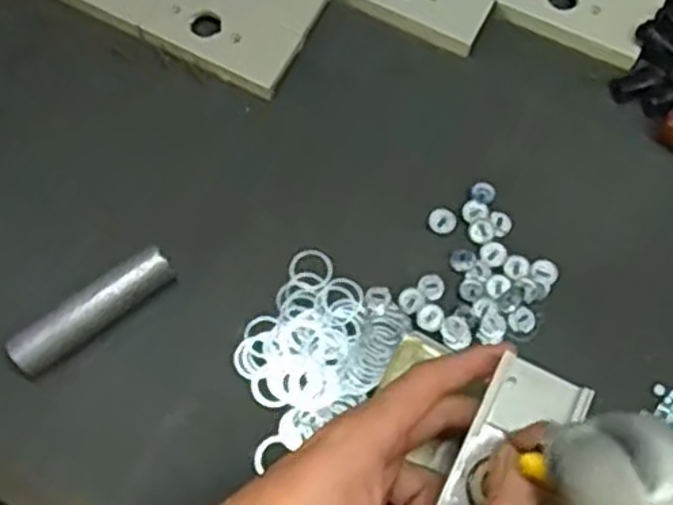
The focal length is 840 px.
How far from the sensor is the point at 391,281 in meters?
0.473

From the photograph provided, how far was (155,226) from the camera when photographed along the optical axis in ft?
1.555

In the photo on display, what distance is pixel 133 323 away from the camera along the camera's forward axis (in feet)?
1.512

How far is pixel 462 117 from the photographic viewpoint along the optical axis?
0.512 meters

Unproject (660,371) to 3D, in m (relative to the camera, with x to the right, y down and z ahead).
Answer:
(0.175, 0.064, 0.462)

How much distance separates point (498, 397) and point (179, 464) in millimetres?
175

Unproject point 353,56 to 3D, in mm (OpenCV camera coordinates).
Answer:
(11, -122, 525)

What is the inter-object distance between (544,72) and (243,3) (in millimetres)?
192

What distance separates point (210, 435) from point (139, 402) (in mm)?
43

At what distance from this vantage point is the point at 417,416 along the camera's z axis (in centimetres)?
36.9

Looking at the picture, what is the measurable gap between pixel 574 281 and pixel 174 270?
0.733 ft

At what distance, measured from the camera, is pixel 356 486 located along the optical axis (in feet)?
1.128

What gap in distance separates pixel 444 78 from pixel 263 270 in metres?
0.166

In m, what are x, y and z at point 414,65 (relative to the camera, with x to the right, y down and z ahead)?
(0.048, -0.116, 0.523)

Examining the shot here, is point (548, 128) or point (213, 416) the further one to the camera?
point (548, 128)

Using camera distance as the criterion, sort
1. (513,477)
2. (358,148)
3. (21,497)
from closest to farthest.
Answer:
(513,477), (21,497), (358,148)

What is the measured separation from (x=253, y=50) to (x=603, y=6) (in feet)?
0.724

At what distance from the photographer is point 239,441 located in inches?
17.60

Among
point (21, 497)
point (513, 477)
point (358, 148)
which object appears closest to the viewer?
point (513, 477)

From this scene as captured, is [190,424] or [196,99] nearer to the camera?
[190,424]

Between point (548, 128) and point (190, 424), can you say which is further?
point (548, 128)

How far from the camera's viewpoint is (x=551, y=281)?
1.555 feet

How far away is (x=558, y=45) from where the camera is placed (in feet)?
1.742
